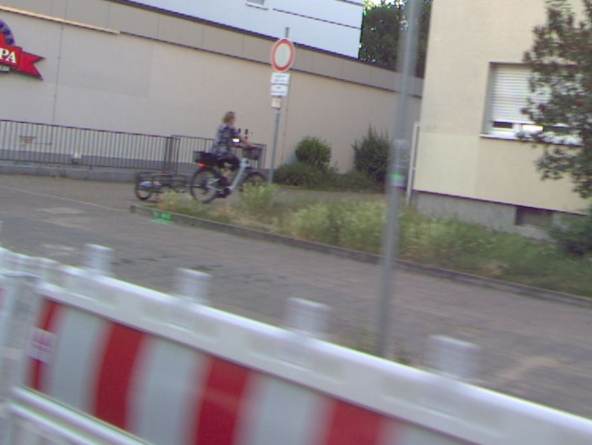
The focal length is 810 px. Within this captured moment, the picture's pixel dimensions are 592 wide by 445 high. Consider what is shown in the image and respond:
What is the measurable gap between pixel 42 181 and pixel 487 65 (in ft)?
33.6

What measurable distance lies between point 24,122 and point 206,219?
32.3ft

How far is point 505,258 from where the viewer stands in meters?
10.6

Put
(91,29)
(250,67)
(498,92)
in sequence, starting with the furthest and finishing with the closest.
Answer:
1. (250,67)
2. (91,29)
3. (498,92)

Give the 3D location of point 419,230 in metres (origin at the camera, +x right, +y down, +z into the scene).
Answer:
(1.67, 0.11, 10.82)

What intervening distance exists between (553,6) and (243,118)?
15.5 m

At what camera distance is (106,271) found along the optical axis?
28.6ft

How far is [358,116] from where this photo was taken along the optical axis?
2959 cm

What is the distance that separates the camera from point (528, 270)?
9.73 meters

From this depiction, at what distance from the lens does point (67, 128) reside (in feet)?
71.9

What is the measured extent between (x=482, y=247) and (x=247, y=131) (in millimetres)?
15847

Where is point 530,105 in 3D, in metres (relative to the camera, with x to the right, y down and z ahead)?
(3.57, -1.70, 11.85)

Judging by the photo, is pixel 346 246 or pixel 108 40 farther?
pixel 108 40

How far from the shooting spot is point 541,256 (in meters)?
11.1

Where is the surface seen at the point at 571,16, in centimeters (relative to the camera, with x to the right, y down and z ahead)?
(407, -293, 1133)

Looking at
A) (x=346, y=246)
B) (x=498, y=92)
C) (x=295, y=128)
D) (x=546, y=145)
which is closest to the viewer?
(x=346, y=246)

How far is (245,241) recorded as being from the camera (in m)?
11.9

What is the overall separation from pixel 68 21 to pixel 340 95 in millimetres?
10361

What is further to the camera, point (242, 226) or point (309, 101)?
point (309, 101)

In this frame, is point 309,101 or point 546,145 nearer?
point 546,145

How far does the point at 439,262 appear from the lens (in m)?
10.2

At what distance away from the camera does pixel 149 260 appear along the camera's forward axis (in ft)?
31.2

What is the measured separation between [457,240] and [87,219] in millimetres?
5686
